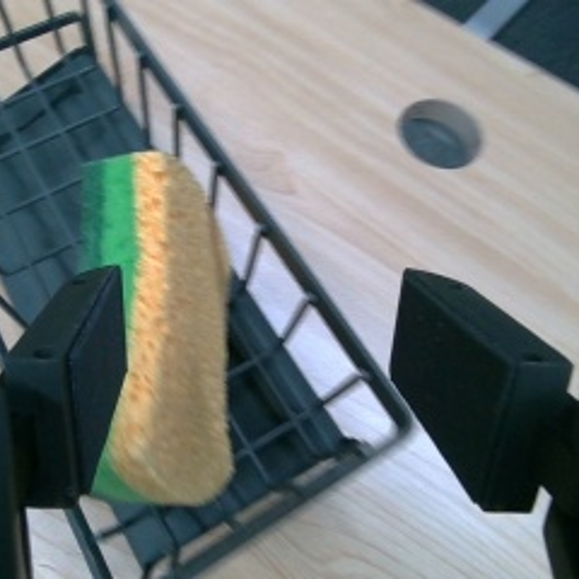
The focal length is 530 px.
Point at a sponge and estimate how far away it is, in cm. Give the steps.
Location: (172, 326)
Edges: (153, 150), (158, 505)
Span in the image = sqrt((158 - 153)^2 + (505 - 150)^2) = 355 px
Actual span ≈ 9.1 cm
Distance = focal length * actual span / span in the image = 530 * 9.1 / 355 = 13.6 cm
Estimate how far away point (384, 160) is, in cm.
29.3
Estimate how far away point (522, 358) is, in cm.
7.1
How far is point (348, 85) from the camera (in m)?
0.311
